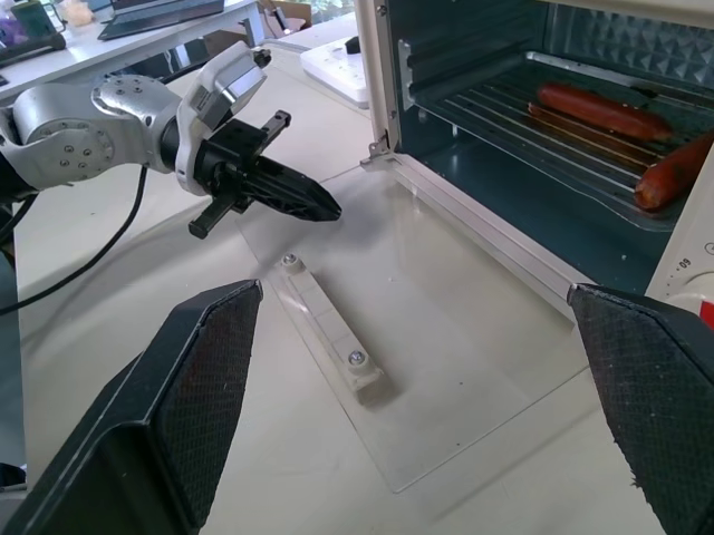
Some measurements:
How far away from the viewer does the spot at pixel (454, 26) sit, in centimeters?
Estimated at 35.2 centimeters.
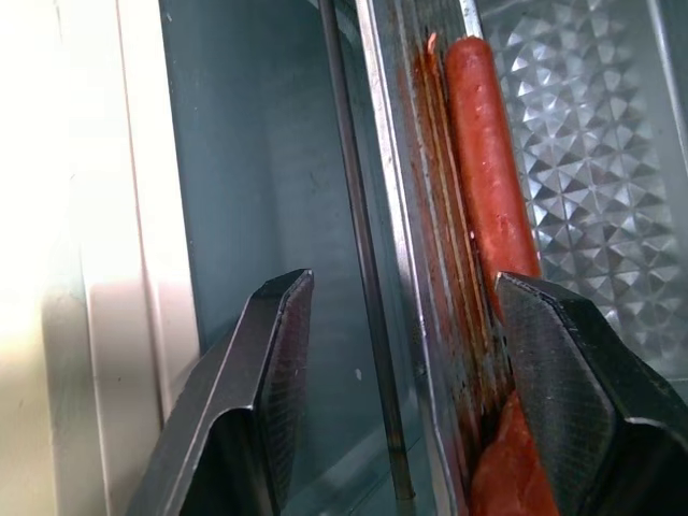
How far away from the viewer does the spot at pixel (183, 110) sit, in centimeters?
Estimated at 11.6 centimeters.
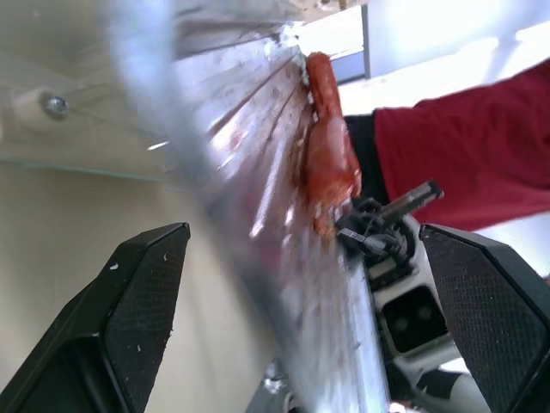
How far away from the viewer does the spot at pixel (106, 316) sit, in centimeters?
Estimated at 6.0 centimeters.
